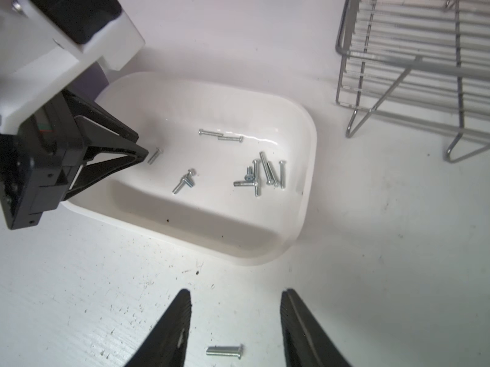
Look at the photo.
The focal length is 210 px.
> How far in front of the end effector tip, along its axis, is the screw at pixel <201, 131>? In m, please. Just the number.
0.215
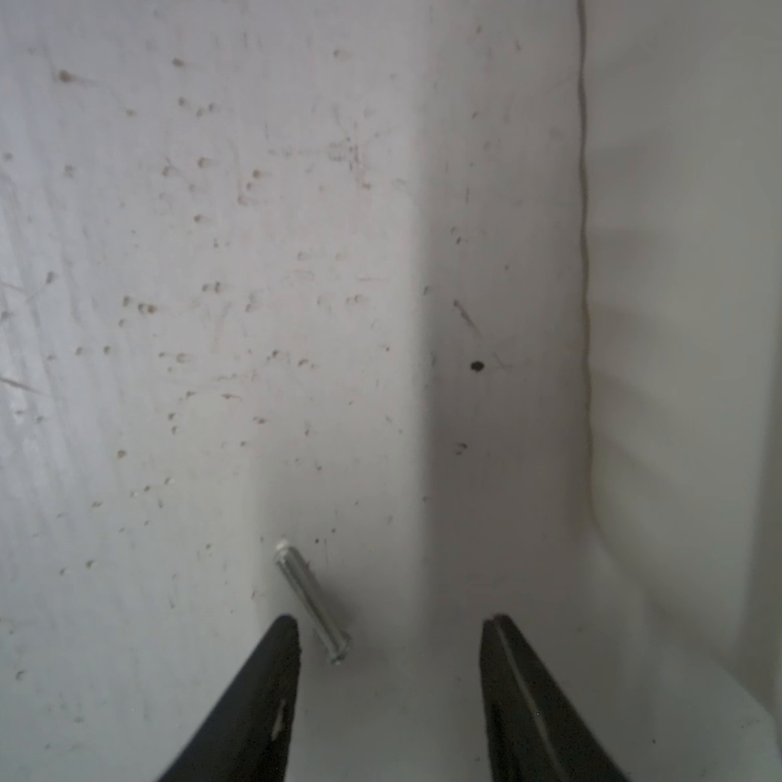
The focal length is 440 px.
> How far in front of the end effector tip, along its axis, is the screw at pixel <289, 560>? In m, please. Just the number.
0.017
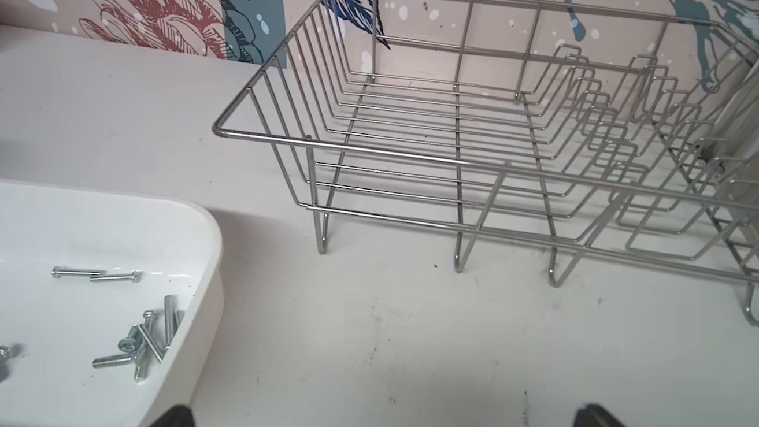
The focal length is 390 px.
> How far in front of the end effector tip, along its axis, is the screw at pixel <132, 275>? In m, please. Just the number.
0.172
